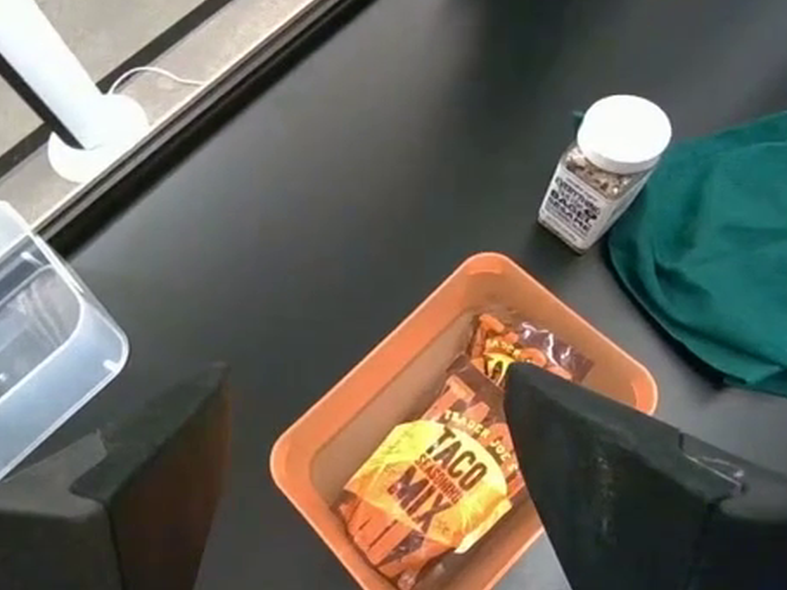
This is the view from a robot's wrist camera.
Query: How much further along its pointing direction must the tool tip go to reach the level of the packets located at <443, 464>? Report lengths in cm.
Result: Approximately 17.4 centimeters.
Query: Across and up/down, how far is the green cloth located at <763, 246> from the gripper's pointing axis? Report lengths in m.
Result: The alignment correction needed for the green cloth located at <763, 246> in the gripper's own frame is 0.266 meters to the right and 0.039 meters down.
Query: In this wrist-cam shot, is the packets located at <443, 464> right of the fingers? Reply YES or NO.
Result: YES
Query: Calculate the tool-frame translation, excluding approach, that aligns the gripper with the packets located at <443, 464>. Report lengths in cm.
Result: Aligning the claw with the packets located at <443, 464> in gripper coordinates takes 6.1 centimeters to the right and 15.2 centimeters down.
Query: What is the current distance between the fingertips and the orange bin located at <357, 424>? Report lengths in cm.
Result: About 26.1 centimeters from the orange bin located at <357, 424>.
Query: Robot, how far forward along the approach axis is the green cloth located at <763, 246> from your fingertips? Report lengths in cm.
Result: Close to 23.8 centimeters.
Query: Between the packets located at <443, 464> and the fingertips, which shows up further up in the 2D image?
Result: In the 2D image, the fingertips appear further up.
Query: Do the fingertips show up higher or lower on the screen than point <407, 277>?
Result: The fingertips are lower in the image.
